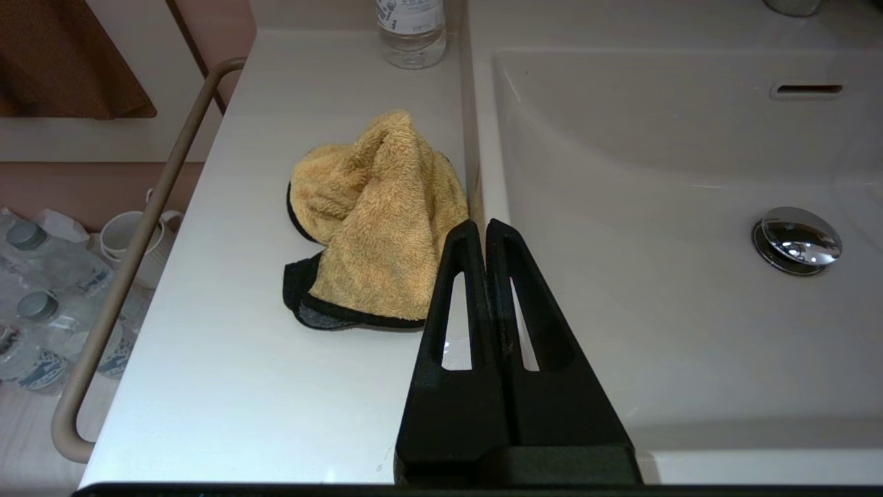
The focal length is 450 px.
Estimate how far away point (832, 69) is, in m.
0.40
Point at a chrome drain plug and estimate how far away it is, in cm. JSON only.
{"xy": [798, 244], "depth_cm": 40.0}
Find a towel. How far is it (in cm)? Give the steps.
Pixel: (375, 195)
Edge pixels: (372, 325), (380, 116)
Span in the image = √((380 - 372)² + (325 - 116)²) = 209 px
True span ≈ 12.6 cm
Depth = focal length · true span / span in the image = 450 · 12.6 / 209 = 27.1 cm
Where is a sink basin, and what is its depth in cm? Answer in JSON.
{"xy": [657, 149], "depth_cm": 44.8}
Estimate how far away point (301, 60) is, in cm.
47.7
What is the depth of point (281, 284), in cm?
31.7
